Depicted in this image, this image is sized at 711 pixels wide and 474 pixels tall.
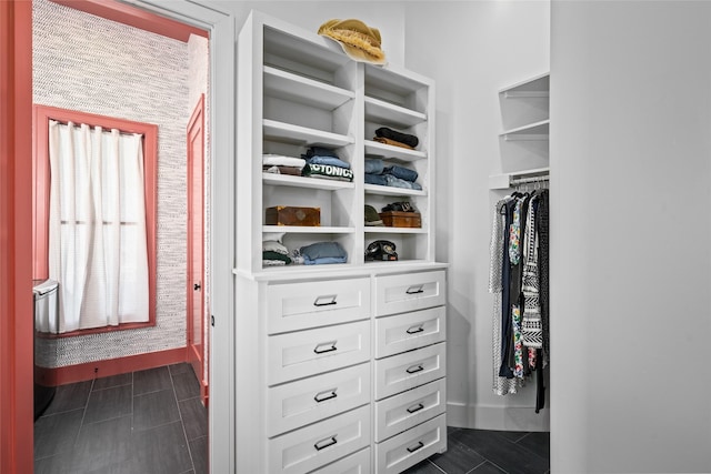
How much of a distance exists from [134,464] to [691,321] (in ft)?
8.12

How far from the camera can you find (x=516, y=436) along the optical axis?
2047mm

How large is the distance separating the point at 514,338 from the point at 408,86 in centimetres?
158

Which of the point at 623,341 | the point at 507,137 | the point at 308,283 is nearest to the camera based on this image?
the point at 623,341

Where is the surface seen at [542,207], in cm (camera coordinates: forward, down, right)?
(176, -16, 101)

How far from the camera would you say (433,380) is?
184cm

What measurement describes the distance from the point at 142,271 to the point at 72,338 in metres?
0.73

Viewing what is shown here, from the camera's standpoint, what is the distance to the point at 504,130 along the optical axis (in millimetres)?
2049

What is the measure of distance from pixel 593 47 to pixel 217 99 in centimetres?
152

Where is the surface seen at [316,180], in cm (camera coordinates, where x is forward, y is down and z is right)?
(159, -28, -19)

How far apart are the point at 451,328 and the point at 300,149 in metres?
1.53

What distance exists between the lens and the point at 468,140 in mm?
2178

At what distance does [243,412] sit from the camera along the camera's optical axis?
1.49m

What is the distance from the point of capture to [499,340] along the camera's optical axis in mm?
1911

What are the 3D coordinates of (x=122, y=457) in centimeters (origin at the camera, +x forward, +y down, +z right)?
(187, 127, -133)

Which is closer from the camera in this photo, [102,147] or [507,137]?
[507,137]

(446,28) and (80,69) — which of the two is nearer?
(446,28)

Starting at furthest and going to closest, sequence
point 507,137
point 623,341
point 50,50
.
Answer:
point 50,50 → point 507,137 → point 623,341

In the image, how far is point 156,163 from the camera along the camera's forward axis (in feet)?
10.0

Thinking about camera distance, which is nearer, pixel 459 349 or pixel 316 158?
pixel 316 158

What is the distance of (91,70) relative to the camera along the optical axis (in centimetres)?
276

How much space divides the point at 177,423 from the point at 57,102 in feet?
8.75

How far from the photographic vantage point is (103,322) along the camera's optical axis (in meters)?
2.87
